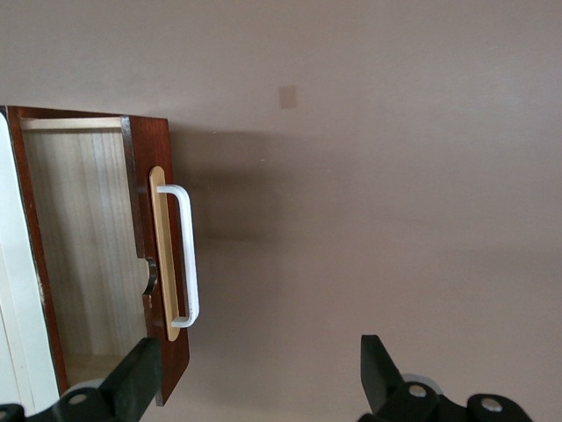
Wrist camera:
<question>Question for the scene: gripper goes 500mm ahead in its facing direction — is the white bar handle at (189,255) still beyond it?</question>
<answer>nope</answer>
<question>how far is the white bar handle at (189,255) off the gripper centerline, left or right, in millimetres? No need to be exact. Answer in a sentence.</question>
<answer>The left-right offset of the white bar handle at (189,255) with respect to the end effector is 93mm left.</answer>
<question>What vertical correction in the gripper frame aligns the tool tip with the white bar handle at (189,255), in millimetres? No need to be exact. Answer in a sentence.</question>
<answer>For the arm to point straight at the white bar handle at (189,255), its up/down shift in gripper coordinates is 29mm down.</answer>
